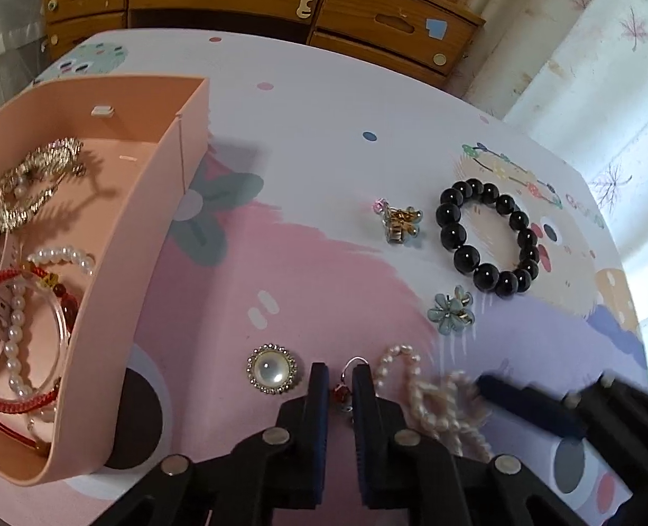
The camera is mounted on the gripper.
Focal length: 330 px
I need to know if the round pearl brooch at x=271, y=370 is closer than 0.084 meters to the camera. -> no
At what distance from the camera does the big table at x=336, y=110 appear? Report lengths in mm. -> Maybe 226 millimeters.
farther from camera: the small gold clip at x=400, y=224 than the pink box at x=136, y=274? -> yes
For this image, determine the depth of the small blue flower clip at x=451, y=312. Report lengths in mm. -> Close to 155 millimeters.
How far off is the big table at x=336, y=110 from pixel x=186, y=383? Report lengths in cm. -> I'd say 21 centimeters.
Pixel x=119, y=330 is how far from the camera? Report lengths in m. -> Estimated at 0.10 meters.
